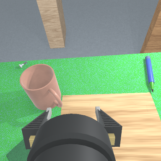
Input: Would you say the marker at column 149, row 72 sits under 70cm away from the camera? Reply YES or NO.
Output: YES
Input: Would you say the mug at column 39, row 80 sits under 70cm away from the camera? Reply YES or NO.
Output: YES
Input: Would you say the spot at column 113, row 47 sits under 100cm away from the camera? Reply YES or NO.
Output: NO
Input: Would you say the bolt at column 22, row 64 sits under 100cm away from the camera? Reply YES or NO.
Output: YES
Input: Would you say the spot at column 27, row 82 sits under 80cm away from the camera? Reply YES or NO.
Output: YES
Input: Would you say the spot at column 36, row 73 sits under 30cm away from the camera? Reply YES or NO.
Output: NO
